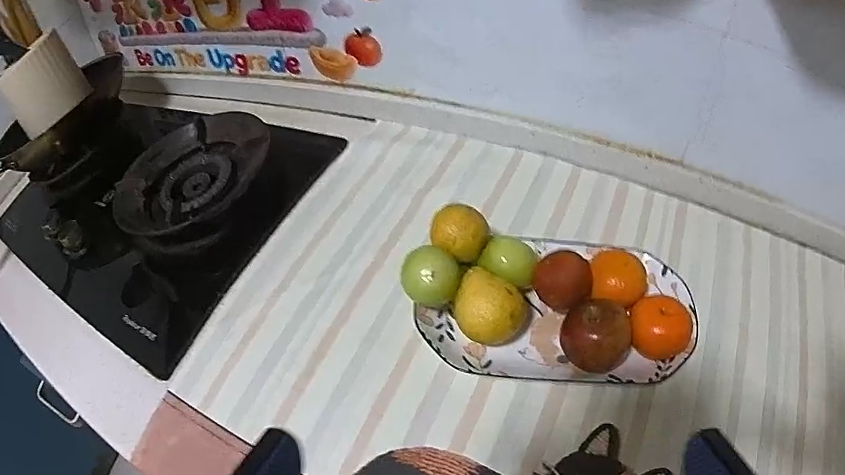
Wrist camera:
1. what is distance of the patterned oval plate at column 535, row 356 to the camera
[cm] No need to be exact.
43 cm.
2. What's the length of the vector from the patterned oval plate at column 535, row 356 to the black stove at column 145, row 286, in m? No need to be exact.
0.47 m.
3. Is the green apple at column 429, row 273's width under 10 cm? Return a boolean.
True
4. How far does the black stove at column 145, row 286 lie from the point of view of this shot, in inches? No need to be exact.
18 in.
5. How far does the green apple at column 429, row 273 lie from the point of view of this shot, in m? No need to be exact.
0.40 m.
